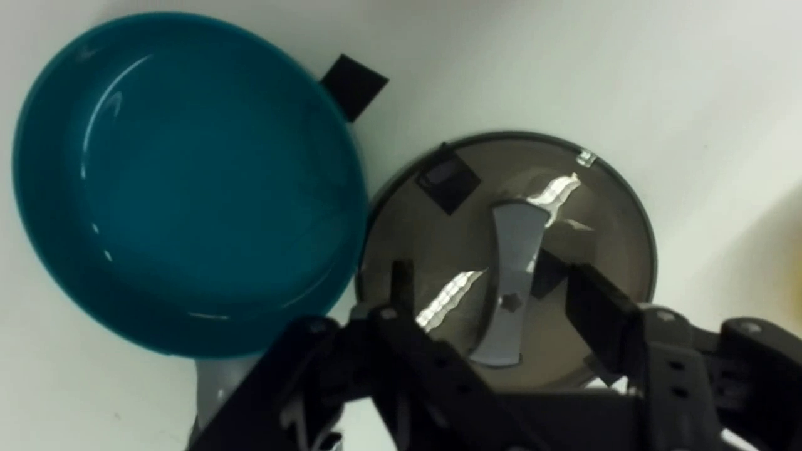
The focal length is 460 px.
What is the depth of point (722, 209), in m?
0.171
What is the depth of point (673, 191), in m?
0.169
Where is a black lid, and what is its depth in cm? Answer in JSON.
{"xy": [432, 244], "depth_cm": 17.2}
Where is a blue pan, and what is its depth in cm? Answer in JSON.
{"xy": [200, 182], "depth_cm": 16.9}
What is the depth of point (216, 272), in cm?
17.8
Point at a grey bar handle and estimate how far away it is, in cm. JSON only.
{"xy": [517, 250], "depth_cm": 17.0}
